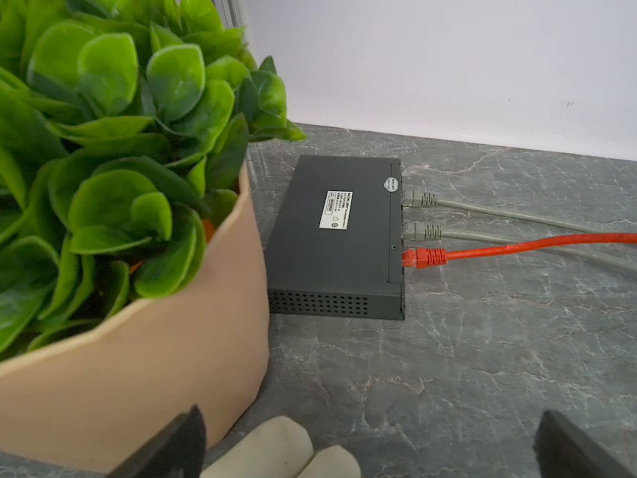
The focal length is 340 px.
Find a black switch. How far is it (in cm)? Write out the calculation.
Position in the image: (333, 235)
Endpoints: (270, 234), (403, 239)
Size in the image = sqrt((403 - 270)^2 + (239 - 234)^2) = 133 px
Actual size ≈ 10.2 cm
Distance from the camera = focal length * actual size / size in the image = 340 * 10.2 / 133 = 26.1 cm
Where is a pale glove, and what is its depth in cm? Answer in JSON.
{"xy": [272, 470], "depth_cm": 16.5}
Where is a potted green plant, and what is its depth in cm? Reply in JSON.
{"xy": [30, 152], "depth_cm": 8.5}
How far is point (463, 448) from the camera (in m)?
0.180
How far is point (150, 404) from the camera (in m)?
0.118
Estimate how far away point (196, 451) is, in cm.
9.8
